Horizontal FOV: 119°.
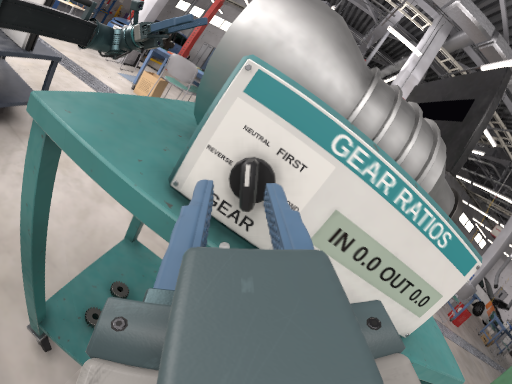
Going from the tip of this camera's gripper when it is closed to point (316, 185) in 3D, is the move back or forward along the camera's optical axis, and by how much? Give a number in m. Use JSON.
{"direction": "forward", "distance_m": 0.040}

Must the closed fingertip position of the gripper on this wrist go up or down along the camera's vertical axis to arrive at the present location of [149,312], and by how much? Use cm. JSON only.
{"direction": "down", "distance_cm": 3.1}

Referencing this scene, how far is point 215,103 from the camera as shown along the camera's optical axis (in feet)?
0.67

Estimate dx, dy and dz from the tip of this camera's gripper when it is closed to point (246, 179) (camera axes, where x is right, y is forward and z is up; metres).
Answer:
(0.004, 0.015, 0.010)

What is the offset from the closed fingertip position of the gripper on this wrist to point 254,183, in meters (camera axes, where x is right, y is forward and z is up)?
(0.010, 0.018, 0.007)

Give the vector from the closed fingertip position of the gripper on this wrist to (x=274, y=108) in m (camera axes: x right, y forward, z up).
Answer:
(0.027, 0.027, 0.069)

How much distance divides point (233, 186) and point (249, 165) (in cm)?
3.7

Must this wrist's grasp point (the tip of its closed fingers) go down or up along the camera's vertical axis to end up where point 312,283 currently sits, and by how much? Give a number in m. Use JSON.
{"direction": "down", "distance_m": 0.016}

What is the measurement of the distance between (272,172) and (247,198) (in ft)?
0.11

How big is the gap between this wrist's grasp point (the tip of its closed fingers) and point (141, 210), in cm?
10.3

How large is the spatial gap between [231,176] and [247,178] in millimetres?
29

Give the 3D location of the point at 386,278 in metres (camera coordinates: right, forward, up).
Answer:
(0.136, 0.223, -0.090)

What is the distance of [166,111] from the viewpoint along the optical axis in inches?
17.86

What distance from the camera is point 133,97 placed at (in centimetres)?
40.3

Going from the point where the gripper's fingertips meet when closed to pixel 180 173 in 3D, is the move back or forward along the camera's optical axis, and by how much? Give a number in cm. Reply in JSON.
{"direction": "forward", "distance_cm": 5.7}

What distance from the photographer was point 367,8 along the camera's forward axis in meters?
5.34

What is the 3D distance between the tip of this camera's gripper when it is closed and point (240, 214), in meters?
0.06

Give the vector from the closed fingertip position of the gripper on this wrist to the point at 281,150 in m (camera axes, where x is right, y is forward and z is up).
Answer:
(0.033, 0.036, 0.035)

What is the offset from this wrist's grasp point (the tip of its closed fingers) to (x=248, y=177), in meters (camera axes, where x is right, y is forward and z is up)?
(0.006, 0.014, 0.011)

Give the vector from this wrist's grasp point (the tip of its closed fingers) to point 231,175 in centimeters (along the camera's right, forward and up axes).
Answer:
(-0.9, 3.9, 1.4)
